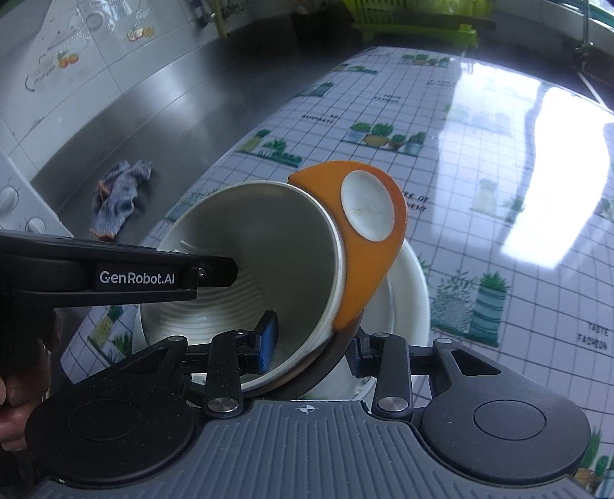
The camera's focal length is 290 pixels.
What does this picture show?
A black gripper is holding a tilted bowl-like container with an orange and white part over a white dish, on a grid-patterned tablecloth printed with potted plants.

please estimate depth for the point at x=215, y=342
roughly 0.090 m

Can you tell how far the point @ x=368, y=276 is from the camera?
roughly 0.105 m

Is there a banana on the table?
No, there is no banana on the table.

How far into the scene is the point at x=354, y=278, counting from the camera?
roughly 0.106 m

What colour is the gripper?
The gripper is black.

